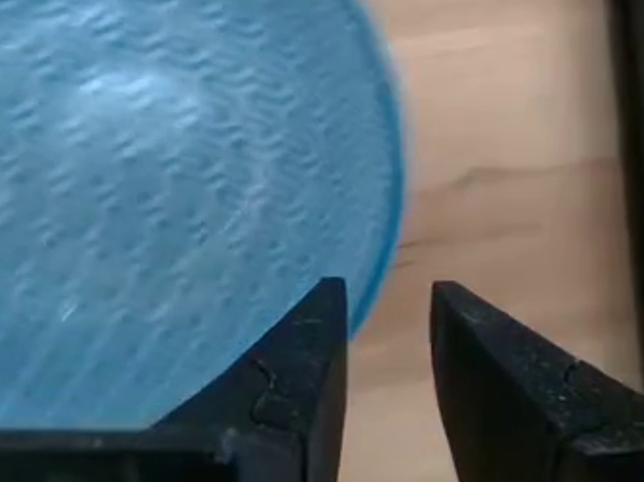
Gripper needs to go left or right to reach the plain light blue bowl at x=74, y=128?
left

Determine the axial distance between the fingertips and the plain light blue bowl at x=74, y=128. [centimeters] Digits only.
6.6

